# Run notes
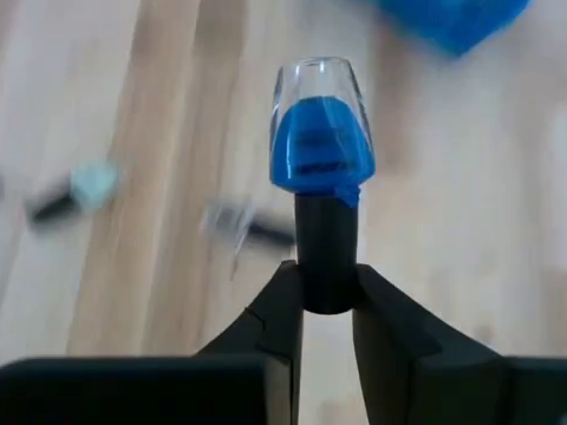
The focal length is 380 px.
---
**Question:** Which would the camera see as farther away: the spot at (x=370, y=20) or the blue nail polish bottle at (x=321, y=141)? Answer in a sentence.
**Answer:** The more distant is the spot at (x=370, y=20).

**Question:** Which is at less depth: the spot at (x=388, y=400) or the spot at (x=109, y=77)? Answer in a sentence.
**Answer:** The spot at (x=388, y=400) is in front.

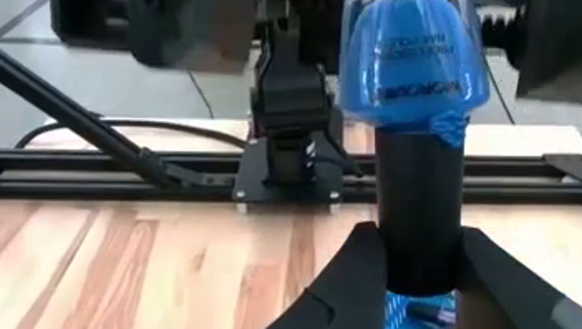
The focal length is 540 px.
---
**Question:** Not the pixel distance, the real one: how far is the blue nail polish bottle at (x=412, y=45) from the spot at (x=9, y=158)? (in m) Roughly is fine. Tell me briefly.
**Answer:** ~0.71 meters

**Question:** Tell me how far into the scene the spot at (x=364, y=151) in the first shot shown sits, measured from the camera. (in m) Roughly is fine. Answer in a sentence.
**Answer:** I'd estimate 0.09 meters.

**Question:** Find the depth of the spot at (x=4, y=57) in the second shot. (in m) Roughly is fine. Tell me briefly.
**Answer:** 0.58 meters or so.

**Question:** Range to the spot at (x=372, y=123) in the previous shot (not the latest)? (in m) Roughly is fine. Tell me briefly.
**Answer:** About 0.28 meters.

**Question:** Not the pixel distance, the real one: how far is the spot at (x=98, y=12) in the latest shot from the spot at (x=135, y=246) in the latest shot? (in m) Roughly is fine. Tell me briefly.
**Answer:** Approximately 0.47 meters.

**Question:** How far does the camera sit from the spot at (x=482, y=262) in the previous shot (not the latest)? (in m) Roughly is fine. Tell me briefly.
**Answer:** 0.25 meters or so.

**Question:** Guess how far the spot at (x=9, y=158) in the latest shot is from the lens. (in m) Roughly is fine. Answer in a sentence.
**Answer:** The depth is 0.69 meters.

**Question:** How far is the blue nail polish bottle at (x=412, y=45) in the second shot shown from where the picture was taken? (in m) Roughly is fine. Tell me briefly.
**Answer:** Close to 0.08 meters.

